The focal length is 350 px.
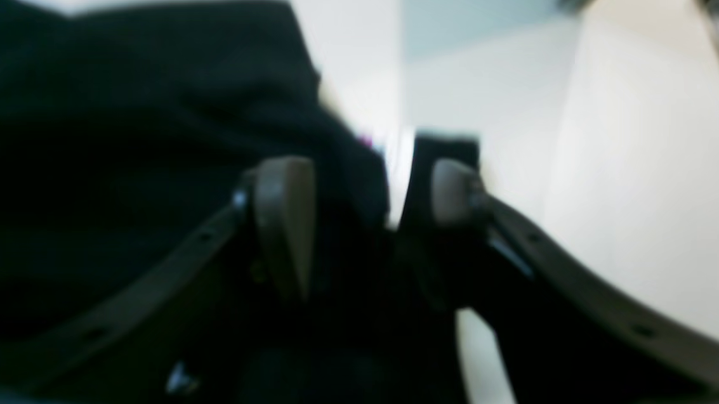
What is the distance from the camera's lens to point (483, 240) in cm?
8.4

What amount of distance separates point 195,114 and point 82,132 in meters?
0.041

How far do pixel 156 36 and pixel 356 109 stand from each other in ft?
0.348

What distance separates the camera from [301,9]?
20.6cm

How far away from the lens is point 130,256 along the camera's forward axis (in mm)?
136

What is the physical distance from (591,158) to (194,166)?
0.234 m

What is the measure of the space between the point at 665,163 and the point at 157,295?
1.024 ft

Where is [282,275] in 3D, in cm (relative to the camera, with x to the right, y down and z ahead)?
(-1.9, 1.9, 9.0)

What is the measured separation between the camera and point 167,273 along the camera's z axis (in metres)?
0.070

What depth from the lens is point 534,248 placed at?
73mm

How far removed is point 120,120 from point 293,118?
0.069 m

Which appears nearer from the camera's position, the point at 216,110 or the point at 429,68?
the point at 216,110

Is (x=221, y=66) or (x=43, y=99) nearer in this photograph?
(x=43, y=99)

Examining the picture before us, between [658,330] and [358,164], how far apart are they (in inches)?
4.88

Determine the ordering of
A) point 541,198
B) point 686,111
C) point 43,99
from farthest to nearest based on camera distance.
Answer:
1. point 686,111
2. point 541,198
3. point 43,99

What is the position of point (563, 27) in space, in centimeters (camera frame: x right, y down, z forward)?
(15.2, -13.0, 25.6)

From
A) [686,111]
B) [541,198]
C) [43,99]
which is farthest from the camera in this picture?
[686,111]

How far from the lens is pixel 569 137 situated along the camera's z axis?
0.738 ft

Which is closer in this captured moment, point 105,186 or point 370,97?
point 105,186

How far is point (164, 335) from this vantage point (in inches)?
2.41

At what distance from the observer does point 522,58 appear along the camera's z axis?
23.6 cm

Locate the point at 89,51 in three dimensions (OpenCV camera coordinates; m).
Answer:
(-0.114, -0.064, 0.152)

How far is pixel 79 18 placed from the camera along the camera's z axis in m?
0.171
